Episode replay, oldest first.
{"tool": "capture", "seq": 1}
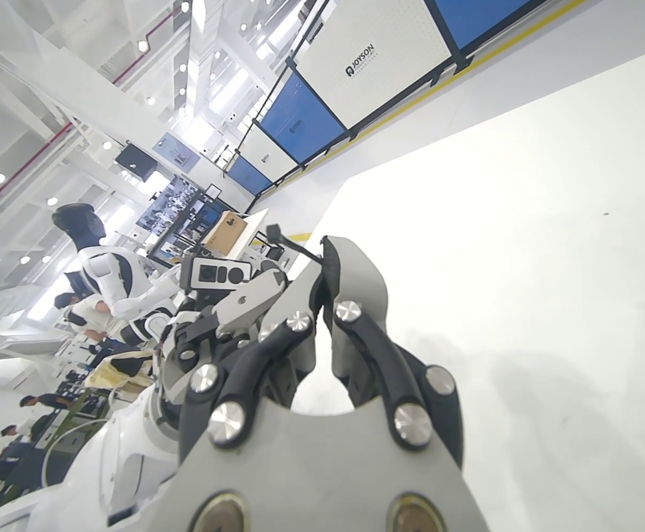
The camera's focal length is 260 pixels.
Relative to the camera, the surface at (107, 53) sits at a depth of 3835 mm.
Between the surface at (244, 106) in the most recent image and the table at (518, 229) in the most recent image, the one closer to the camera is the table at (518, 229) in the most recent image.
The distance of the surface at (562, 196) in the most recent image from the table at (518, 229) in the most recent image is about 49 mm.
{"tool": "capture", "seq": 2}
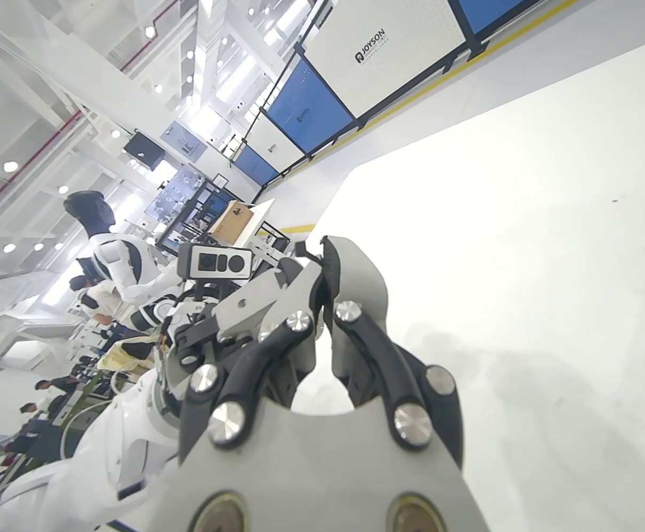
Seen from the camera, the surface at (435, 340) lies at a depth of 257 mm.
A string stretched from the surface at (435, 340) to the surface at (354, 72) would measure 2860 mm.
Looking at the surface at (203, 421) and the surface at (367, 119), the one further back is the surface at (367, 119).
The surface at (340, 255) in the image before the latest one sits 106 mm from the camera.
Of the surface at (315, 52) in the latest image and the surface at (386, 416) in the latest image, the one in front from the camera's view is the surface at (386, 416) in the latest image.
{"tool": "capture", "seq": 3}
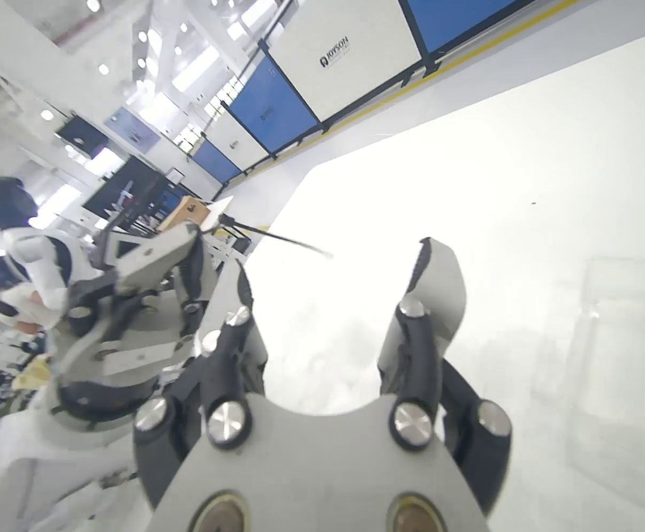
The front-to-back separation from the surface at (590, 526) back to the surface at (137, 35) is 3838 mm.
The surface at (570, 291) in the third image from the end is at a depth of 197 mm.
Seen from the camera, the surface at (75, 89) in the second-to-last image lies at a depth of 3481 mm.
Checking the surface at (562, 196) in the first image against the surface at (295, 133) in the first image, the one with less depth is the surface at (562, 196) in the first image.
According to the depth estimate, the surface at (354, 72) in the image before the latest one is 2300 mm from the camera.
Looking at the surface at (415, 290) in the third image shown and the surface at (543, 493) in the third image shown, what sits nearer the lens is the surface at (415, 290) in the third image shown.
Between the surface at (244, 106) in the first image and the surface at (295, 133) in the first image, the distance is 2395 mm.
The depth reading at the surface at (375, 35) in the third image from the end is 1899 mm.
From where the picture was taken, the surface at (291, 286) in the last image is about 426 mm away.
